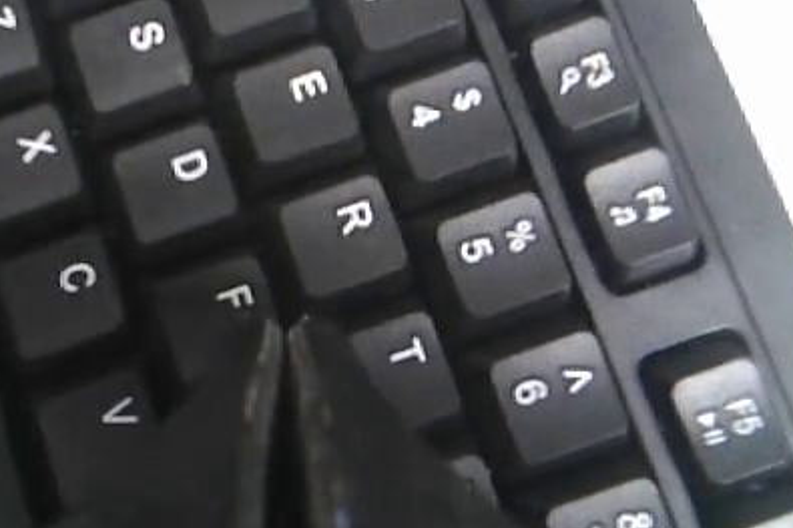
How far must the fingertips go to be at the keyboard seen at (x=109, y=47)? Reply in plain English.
My estimate: 58 millimetres.
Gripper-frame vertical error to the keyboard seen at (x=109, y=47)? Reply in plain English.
The gripper should go 41 millimetres up.
